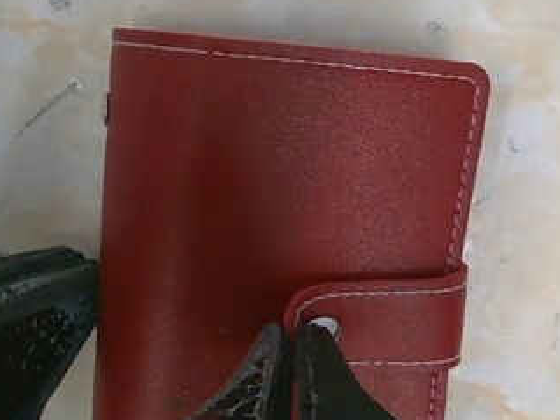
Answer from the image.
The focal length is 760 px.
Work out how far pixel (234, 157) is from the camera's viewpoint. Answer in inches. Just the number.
5.8
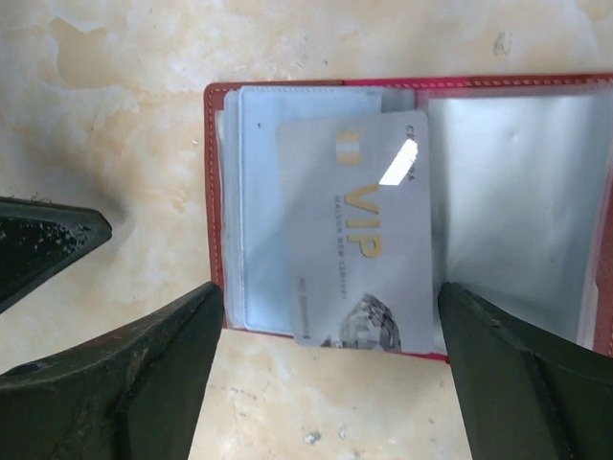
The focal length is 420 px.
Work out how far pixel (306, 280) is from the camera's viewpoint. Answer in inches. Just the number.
6.2
